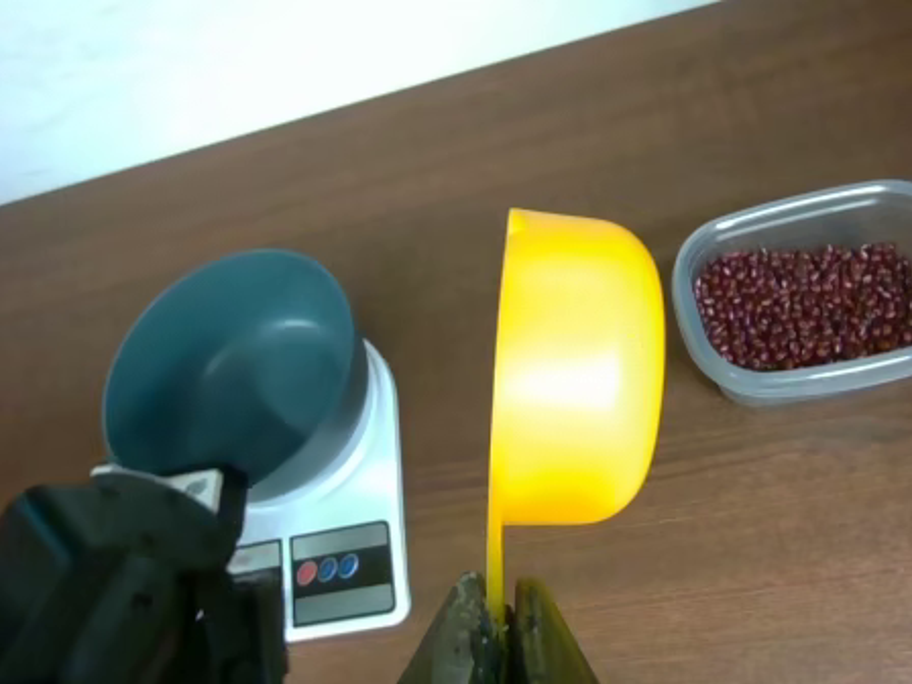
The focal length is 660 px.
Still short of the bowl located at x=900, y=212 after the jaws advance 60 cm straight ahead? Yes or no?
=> no
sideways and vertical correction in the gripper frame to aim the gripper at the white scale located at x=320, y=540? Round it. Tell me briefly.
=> Go 12 cm left and 21 cm down.
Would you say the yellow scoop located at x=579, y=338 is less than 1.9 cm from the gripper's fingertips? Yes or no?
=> no
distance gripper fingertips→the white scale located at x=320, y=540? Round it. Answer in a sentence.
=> Measured from the fingertips, the white scale located at x=320, y=540 is 36 cm away.
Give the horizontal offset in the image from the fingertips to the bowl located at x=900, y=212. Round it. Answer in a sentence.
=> The left-right offset of the bowl located at x=900, y=212 with respect to the end effector is 23 cm right.
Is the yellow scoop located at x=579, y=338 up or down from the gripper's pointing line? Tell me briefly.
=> It's up.
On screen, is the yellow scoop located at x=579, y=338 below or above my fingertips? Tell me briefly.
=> The yellow scoop located at x=579, y=338 appears above the fingertips in the picture.
